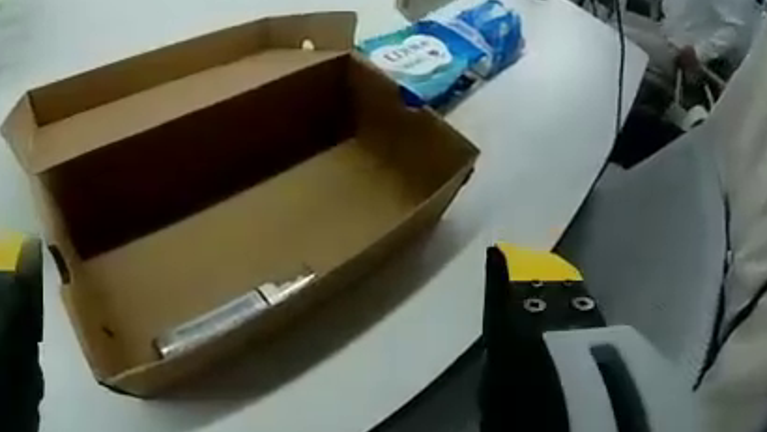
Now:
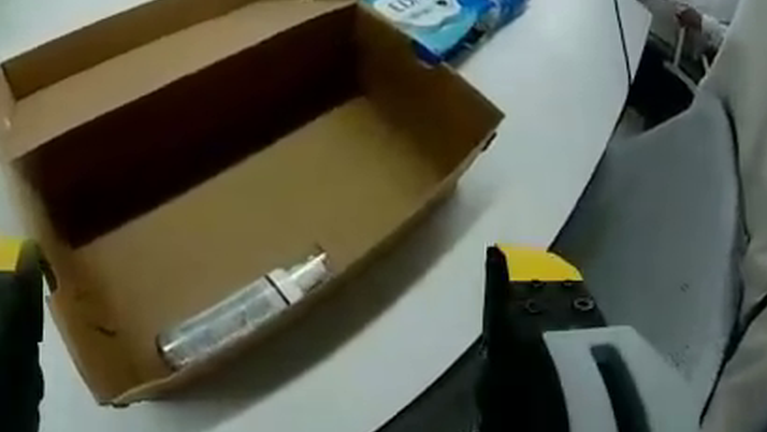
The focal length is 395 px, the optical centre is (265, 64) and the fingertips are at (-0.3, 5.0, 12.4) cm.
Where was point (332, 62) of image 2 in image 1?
[327, 106]
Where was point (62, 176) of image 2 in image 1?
[78, 196]
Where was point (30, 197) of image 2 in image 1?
[52, 209]
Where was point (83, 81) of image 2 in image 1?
[102, 113]
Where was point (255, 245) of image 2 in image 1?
[250, 263]
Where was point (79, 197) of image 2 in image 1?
[92, 215]
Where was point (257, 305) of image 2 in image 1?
[248, 314]
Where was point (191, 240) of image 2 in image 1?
[192, 257]
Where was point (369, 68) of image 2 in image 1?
[360, 112]
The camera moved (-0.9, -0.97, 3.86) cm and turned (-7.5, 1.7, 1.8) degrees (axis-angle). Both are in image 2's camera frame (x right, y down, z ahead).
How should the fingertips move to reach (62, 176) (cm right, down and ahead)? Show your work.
Same point in image 1: (78, 196)
Lens distortion: too large to triangulate
Estimated depth: about 22.7 cm
Right of the camera: about -13.3 cm
Down from the camera: about 7.3 cm
Offset = (right, down, depth) - fingertips = (-13.3, 7.3, 22.7) - (-0.3, 5.0, 12.4) = (-13.0, 2.3, 10.3) cm
Between the fingers? no
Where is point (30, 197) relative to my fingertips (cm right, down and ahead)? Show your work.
Same point in image 1: (52, 209)
Lens distortion: large, but it has little effect on this depth
With the camera's turn undone = (52, 209) rotated by (7.5, -1.7, -1.8) degrees = (49, 161)
Disparity in y = 161 - 197 = -36 px
Pixels from centre = 161 - 64 = 97 px
Depth = (focal length * move down - pixels from centre * move ahead) / disparity = (395 * (-0.97) - 97 * 3.86) / (-36) = (-383.15 - 374.42) / (-36) = -757.57 / (-36) = 21.0 cm
Right of the camera: about -15.0 cm
Down from the camera: about 8.5 cm
Offset = (right, down, depth) - fingertips = (-15.0, 8.5, 21.0) - (-0.3, 5.0, 12.4) = (-14.7, 3.5, 8.6) cm
Between the fingers? no
